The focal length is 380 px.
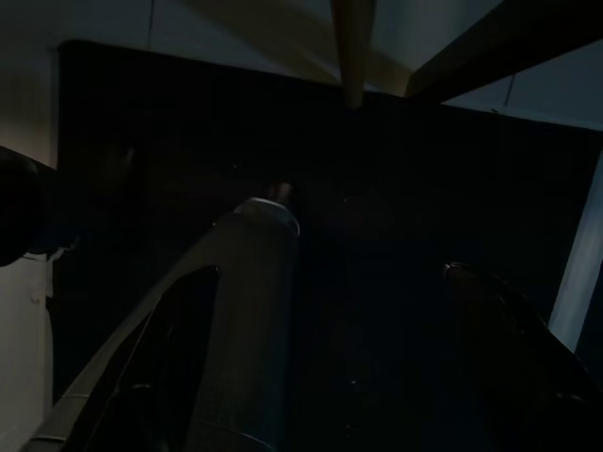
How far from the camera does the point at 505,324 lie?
0.264 feet

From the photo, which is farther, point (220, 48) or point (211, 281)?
point (220, 48)

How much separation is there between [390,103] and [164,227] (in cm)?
40.0

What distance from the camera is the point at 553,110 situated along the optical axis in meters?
0.579

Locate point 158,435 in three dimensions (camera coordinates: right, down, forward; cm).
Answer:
(-2.6, 3.9, 6.9)

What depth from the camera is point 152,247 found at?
0.616 metres

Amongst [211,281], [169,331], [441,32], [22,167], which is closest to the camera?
[169,331]

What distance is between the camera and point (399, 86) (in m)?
0.567

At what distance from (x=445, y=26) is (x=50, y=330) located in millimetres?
793

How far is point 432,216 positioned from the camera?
607 millimetres

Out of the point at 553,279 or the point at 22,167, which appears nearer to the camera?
the point at 22,167

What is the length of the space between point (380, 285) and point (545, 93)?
385 mm

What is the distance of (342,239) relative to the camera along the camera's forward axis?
2.011 feet

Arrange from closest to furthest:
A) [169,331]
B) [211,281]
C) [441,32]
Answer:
1. [169,331]
2. [211,281]
3. [441,32]

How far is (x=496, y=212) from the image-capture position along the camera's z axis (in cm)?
60.5

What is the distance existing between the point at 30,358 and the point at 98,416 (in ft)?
2.507

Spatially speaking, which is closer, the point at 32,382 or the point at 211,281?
the point at 211,281

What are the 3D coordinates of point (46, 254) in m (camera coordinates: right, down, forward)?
(-0.420, 0.058, 0.626)

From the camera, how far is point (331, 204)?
603mm

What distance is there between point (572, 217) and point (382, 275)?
0.311 meters

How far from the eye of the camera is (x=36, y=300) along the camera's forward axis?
641 millimetres

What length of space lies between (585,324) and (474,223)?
0.257m

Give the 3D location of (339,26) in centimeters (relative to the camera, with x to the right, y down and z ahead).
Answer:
(3.2, -16.6, 32.9)
